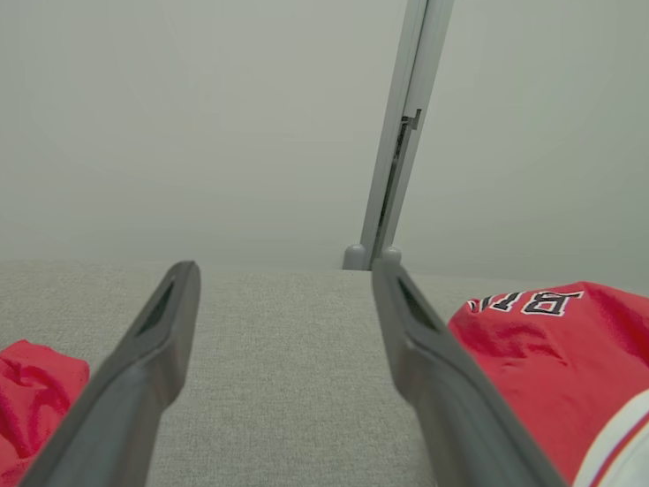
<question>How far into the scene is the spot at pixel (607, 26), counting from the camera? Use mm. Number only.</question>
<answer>714</answer>
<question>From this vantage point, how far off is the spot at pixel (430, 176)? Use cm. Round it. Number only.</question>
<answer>80</answer>
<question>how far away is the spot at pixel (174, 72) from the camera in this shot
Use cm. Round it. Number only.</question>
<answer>66</answer>
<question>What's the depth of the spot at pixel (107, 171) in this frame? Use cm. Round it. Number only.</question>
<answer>72</answer>
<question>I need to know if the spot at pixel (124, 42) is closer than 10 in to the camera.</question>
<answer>Nope.</answer>
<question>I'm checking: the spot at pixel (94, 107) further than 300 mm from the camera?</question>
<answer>Yep.</answer>
